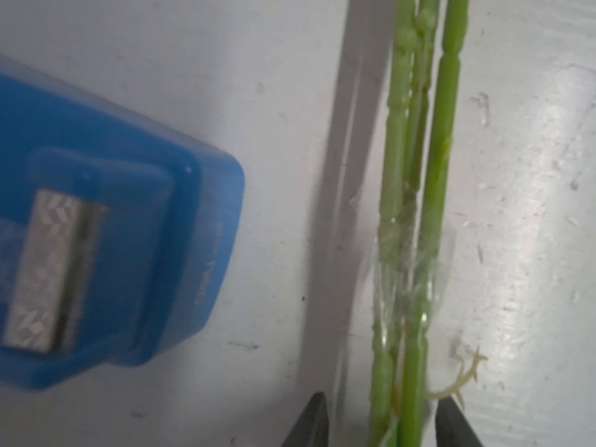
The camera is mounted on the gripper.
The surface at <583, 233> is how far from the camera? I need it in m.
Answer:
0.082 m
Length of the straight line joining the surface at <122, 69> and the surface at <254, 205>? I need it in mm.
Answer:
51 mm
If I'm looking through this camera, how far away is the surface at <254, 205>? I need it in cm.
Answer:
10.0 cm
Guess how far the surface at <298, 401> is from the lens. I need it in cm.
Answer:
10.3 cm
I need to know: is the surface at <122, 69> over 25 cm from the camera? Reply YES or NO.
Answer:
NO
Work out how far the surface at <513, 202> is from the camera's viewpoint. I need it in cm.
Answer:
8.5 cm
